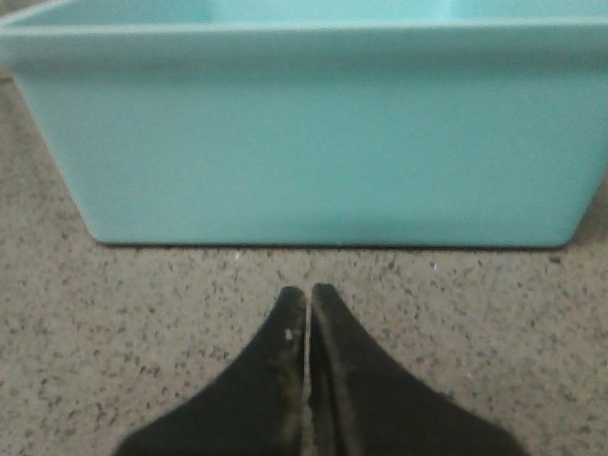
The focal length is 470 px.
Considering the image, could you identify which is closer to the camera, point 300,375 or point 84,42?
point 300,375

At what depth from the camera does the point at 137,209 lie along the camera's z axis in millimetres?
209

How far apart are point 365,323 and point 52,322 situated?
128 millimetres

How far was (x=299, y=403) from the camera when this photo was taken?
65mm

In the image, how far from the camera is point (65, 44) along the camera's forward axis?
0.518 feet

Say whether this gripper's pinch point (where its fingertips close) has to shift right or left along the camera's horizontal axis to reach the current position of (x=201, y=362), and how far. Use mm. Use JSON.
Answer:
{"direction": "left", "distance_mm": 38}

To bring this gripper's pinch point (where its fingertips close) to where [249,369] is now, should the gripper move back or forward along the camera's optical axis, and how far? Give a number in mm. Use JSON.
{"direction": "back", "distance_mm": 43}

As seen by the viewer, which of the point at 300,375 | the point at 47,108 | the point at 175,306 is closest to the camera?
the point at 300,375

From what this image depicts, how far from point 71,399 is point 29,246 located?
96mm

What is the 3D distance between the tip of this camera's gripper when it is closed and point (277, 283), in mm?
93

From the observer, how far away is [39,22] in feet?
0.574

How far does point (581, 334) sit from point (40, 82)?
0.223m

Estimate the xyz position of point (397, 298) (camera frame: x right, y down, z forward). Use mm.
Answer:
(40, 38, 200)

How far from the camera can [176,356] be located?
18.0 cm

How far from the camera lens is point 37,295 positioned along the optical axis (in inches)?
8.11

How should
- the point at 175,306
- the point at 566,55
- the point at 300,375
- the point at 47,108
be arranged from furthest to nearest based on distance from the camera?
the point at 175,306
the point at 47,108
the point at 566,55
the point at 300,375

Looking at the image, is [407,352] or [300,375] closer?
[300,375]

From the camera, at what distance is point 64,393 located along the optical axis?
0.553 feet

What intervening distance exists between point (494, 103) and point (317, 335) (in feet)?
0.389

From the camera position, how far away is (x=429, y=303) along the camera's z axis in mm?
197

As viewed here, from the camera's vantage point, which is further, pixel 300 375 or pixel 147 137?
pixel 147 137

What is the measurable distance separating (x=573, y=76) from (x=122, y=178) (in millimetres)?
174

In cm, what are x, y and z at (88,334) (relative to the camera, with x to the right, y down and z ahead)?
(-8.6, 5.0, 18.9)

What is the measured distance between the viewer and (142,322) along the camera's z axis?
19.3 cm

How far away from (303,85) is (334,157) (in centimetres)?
3.3

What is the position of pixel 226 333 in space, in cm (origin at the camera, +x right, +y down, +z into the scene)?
(-3.1, 5.0, 18.8)

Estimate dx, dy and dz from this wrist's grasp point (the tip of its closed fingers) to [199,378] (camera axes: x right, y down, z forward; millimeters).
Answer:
(-38, 29, 56)
